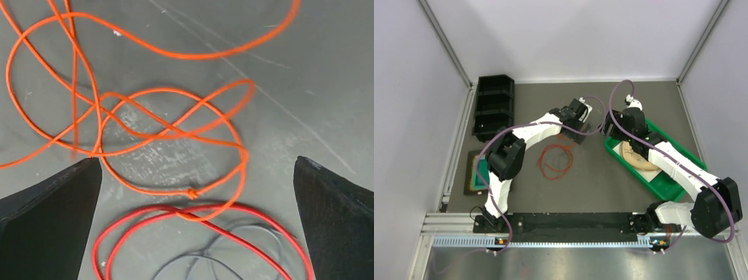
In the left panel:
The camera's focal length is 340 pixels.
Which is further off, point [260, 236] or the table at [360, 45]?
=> point [260, 236]
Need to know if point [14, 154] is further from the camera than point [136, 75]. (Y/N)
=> Y
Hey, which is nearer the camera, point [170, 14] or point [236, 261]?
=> point [170, 14]
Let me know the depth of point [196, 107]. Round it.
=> 18 centimeters
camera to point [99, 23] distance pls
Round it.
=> 17 centimeters
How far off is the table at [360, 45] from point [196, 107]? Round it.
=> 9 centimeters
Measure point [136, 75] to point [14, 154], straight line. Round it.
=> 10 centimeters
